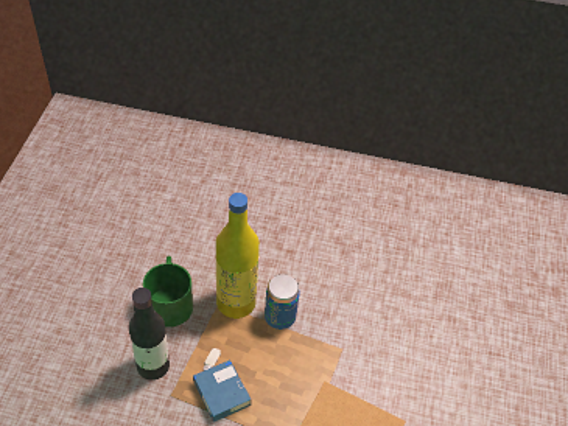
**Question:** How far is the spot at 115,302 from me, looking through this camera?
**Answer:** 4.6 ft

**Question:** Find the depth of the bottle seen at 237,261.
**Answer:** 4.1 ft

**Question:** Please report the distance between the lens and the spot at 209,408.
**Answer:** 4.1 ft

